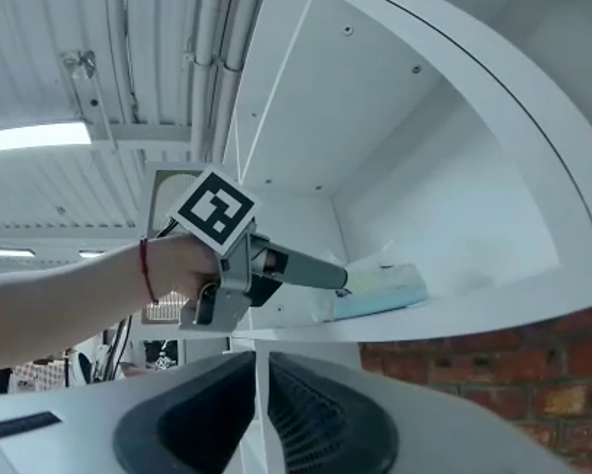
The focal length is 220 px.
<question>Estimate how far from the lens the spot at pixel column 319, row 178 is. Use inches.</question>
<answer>19.6in, roughly.</answer>
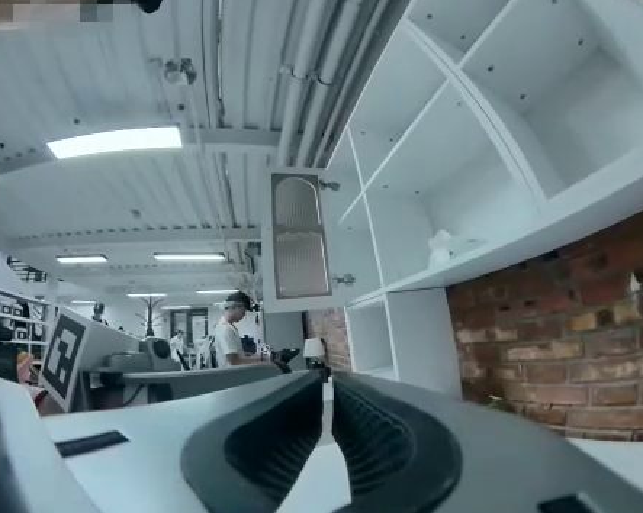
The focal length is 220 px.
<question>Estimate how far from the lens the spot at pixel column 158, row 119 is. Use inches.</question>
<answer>57.8in, roughly.</answer>
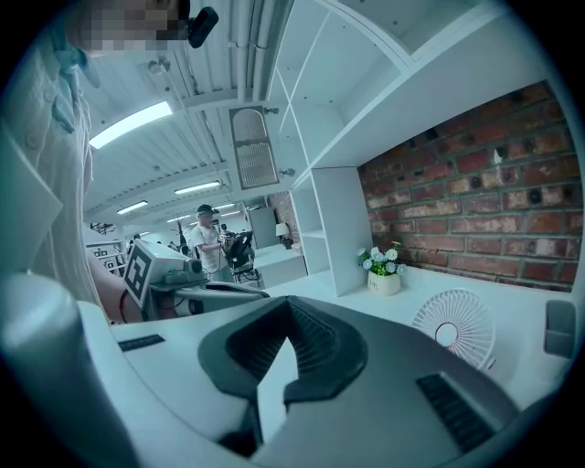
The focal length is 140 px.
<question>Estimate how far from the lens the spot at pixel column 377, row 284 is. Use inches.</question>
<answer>17.4in, roughly.</answer>
